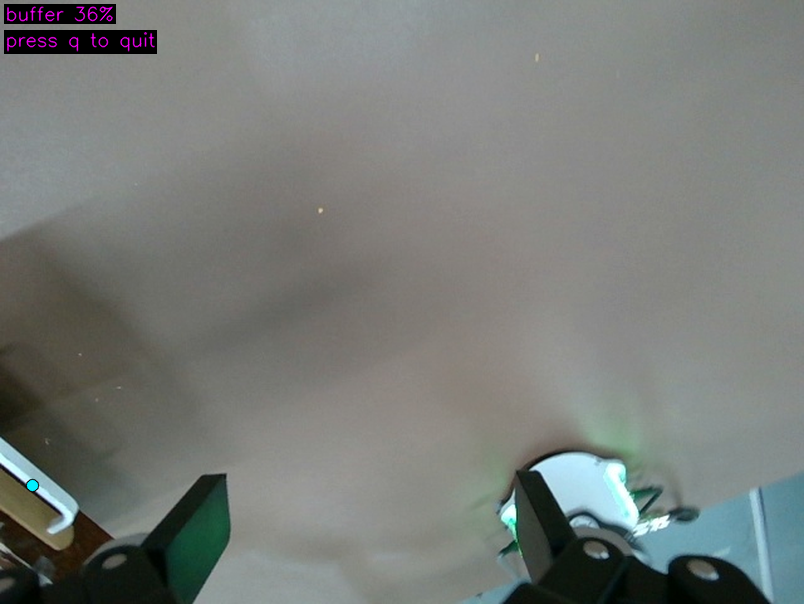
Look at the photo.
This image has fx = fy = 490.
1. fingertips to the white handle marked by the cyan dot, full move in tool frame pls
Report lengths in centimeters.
left 31.1; down 12.6; forward 24.5
